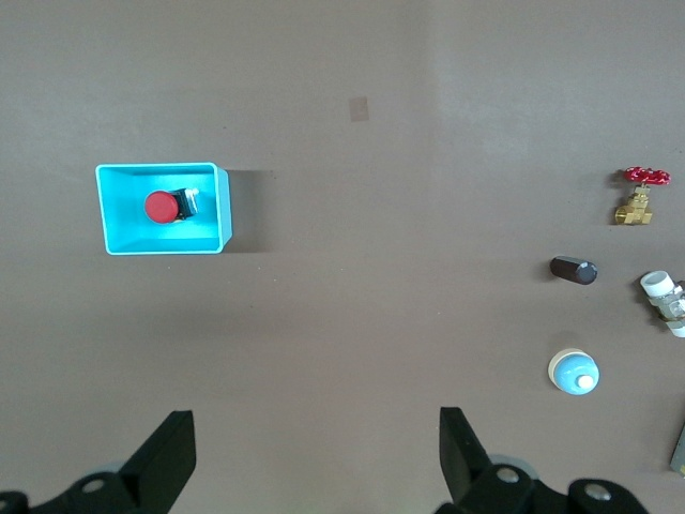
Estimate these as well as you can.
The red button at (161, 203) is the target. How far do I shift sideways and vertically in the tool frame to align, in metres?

Left 0.206 metres / up 0.101 metres.

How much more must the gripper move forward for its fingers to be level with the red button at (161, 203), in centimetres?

Roughly 32.9 centimetres.

